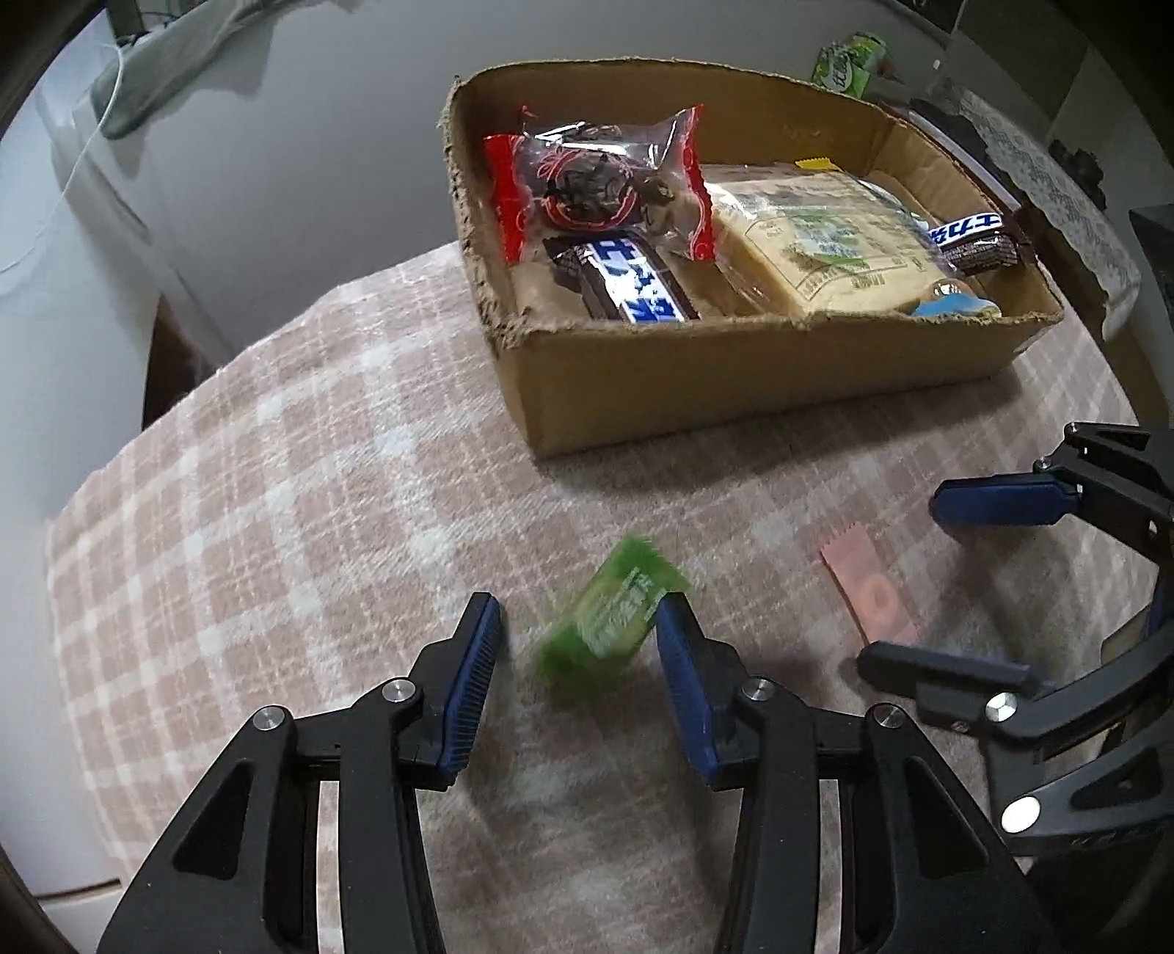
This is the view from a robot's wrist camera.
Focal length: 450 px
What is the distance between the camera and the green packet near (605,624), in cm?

12.3 cm

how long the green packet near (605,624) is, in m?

0.047 m

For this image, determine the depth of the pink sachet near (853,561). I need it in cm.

12.8 cm

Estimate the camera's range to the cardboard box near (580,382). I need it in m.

0.096 m

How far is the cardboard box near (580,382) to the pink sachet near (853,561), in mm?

107 mm

